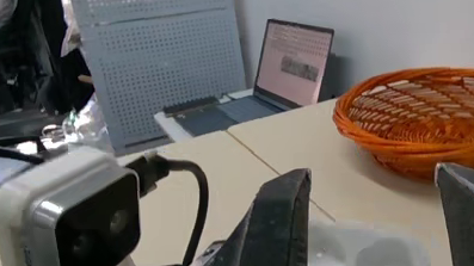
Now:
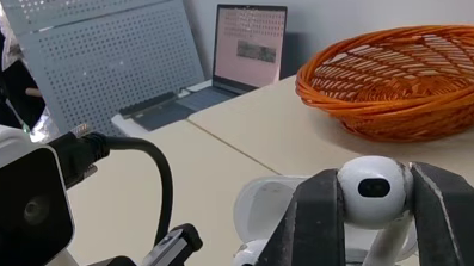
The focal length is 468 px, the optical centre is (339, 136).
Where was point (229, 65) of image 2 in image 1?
[272, 77]
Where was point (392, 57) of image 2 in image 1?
[429, 95]
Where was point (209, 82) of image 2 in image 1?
[250, 92]
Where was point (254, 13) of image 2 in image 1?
[302, 32]
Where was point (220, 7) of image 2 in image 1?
[270, 22]
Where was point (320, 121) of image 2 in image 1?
[352, 151]
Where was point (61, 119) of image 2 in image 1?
[107, 109]
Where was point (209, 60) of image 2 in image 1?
[253, 69]
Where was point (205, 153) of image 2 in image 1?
[241, 167]
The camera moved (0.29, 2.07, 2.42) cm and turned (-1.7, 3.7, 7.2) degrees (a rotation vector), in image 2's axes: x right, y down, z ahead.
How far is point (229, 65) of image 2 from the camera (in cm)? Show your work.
Match in image 1: (272, 77)
Lens distortion: small
Corrected for the turn = (272, 77) rotated by (1.7, -3.7, -7.2) degrees = (233, 73)
Parallax in y = 73 - 65 = 8 px, too small to triangulate
Depth ~ 115.2 cm
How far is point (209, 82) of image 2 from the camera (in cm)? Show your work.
Match in image 1: (250, 92)
Lens distortion: small
Corrected for the turn = (250, 92) rotated by (1.7, -3.7, -7.2) degrees = (212, 91)
Parallax in y = 91 - 82 = 9 px, too small to triangulate
Depth ~ 132.9 cm
